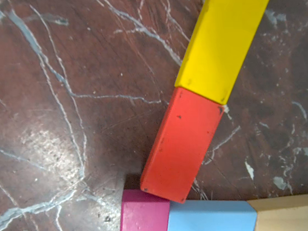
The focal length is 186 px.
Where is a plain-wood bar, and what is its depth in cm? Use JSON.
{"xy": [307, 220], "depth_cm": 13.2}
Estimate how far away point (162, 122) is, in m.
0.117
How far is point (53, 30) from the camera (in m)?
0.101
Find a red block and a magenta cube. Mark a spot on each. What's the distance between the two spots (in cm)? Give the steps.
Red block: at (182, 145), depth ≈ 10.8 cm
Magenta cube: at (144, 220), depth ≈ 11.5 cm
Gap across the image ≈ 4.9 cm
Depth gap = 11.5 - 10.8 = 0.7 cm
Distance = √(gap across the image² + depth gap²) = √(4.9² + 0.7²) = 4.9 cm
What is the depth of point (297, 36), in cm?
11.8
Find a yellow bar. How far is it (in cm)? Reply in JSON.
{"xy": [224, 34], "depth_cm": 9.8}
